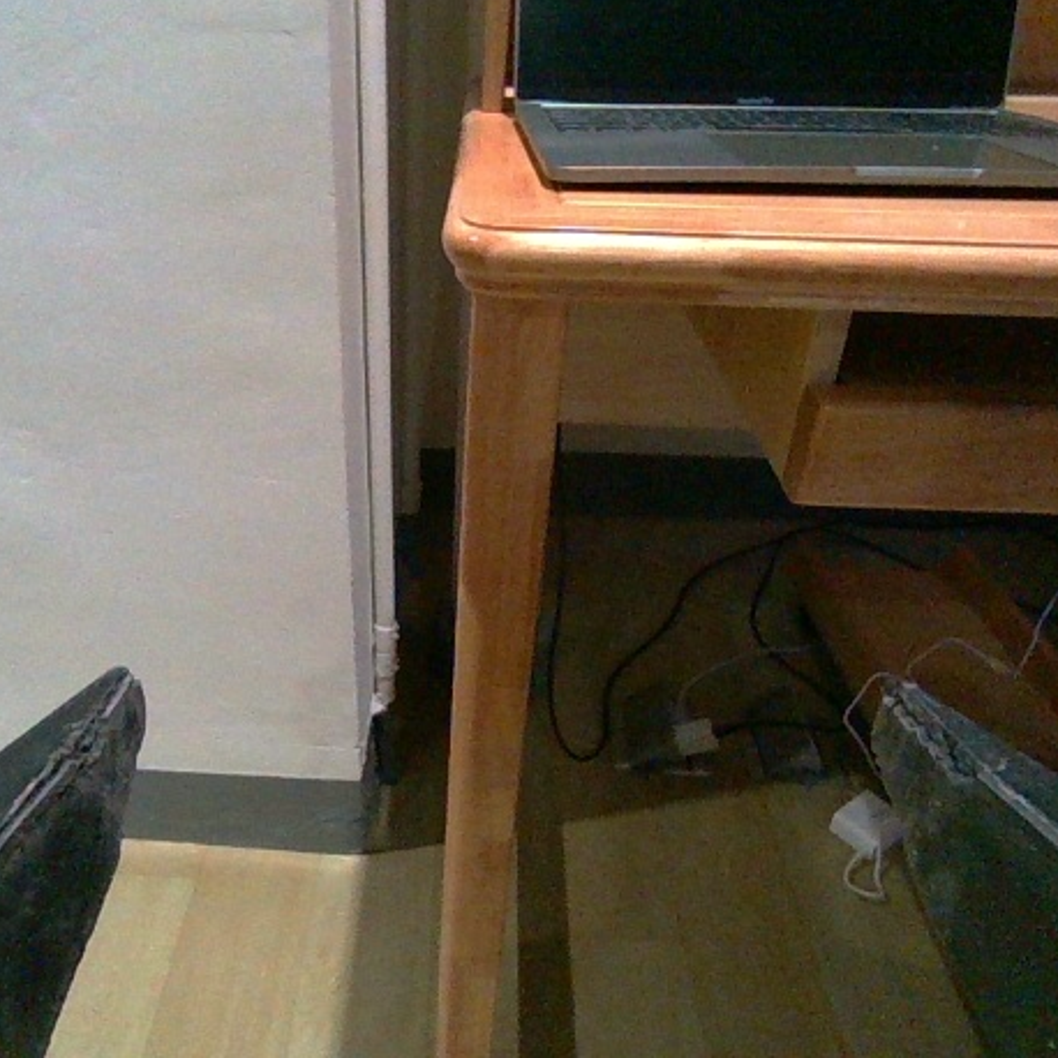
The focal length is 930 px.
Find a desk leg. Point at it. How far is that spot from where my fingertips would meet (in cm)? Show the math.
Where the fingertips would meet: pixel (507, 711), depth ≈ 10.2 cm
Desk leg: pixel (516, 336), depth ≈ 36.2 cm
Forward = object depth − fingertip depth = 36.2 − 10.2 = 26.0 cm
Right of the fingertips ≈ 2.6 cm
Down from the fingertips ≈ -9.2 cm
Straight-line distance = √(forward² + right² + down²) = √(26.0² + 2.6² + (-9.2)²) = 27.7 cm
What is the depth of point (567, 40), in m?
0.552
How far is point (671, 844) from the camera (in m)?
0.991
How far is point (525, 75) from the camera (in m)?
0.560
